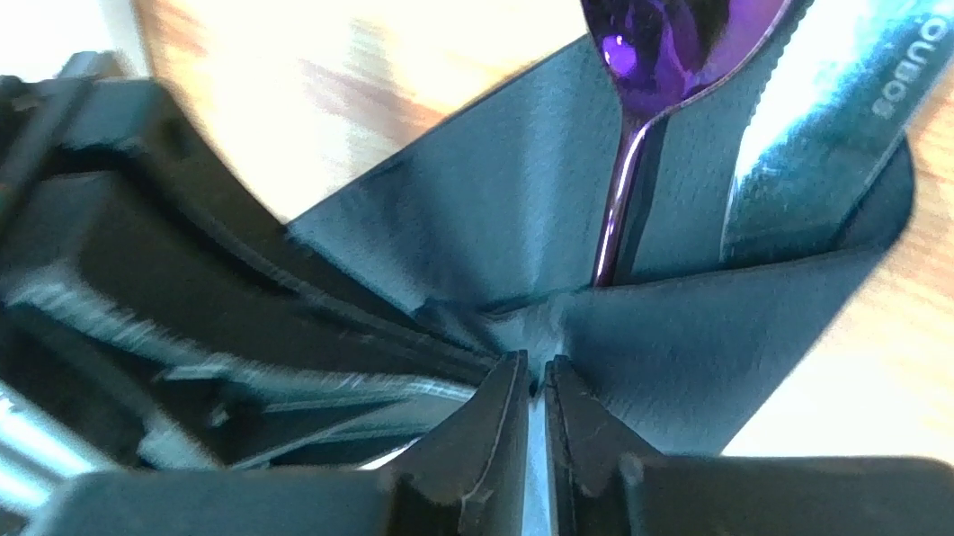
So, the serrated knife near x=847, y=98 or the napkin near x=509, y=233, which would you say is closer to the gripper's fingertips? The napkin.
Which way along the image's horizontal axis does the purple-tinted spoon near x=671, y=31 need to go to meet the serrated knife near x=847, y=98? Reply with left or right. Right.
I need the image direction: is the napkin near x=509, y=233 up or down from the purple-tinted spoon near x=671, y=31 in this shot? Down.
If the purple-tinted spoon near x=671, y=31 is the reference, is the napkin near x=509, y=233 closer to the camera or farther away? Farther.
